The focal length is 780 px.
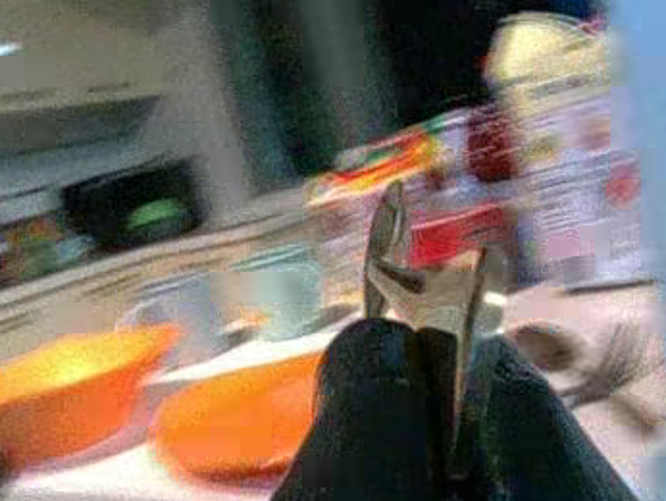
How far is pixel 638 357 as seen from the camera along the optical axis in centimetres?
38.8

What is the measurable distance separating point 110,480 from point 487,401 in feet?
1.428

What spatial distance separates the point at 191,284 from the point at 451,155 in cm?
26.7

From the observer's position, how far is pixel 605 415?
1.067 ft

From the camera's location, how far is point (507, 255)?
659 mm

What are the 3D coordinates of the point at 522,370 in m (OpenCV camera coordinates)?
(0.019, 0.012, 0.076)

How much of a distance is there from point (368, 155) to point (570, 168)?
31.9 centimetres

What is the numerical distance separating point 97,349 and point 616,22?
0.519 m

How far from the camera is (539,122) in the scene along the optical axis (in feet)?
1.887

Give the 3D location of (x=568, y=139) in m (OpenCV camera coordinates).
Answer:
(0.173, -0.081, 0.565)

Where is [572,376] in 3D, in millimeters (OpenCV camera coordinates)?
(123, 64, 389)

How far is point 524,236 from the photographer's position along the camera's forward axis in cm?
66.9

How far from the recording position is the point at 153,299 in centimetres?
70.8

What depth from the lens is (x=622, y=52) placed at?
0.222 m

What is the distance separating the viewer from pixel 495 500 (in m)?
0.062

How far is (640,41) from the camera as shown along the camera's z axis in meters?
0.218

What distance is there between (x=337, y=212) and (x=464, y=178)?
0.149 meters
